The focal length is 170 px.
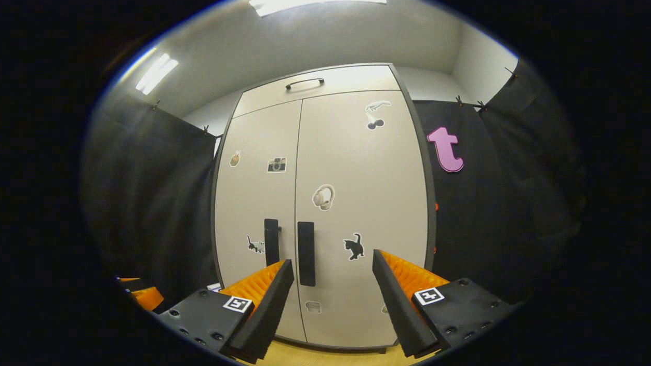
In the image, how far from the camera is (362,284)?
10.40 inches

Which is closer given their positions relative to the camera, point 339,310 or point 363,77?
point 339,310

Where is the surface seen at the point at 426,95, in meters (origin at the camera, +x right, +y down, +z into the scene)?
(0.888, -0.885, 1.079)

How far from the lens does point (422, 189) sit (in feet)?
0.905

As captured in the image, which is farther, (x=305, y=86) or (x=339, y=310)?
(x=305, y=86)

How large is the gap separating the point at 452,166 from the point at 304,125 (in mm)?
747

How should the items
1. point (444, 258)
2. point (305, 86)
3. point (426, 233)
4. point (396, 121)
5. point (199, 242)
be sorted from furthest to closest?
1. point (199, 242)
2. point (444, 258)
3. point (305, 86)
4. point (396, 121)
5. point (426, 233)

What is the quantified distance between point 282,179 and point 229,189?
0.551 feet

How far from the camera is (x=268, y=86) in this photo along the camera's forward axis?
47.3 cm

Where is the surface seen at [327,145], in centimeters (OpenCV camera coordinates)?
(0.4, -9.3, 35.1)

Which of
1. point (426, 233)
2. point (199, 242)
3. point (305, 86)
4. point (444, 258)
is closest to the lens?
point (426, 233)

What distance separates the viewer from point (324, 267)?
292 millimetres

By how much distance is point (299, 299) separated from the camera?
0.292 m

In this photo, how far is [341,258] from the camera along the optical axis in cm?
28.9

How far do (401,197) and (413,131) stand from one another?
0.544ft

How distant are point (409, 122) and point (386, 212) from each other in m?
0.227

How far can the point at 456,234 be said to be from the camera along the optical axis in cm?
58.8

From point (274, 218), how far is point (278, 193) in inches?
2.47

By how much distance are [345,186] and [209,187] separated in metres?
1.134

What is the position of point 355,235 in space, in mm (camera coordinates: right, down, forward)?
(56, 110, 292)

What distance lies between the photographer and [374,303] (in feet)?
0.805

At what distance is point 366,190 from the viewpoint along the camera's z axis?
1.004 ft

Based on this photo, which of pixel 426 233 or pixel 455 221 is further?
pixel 455 221
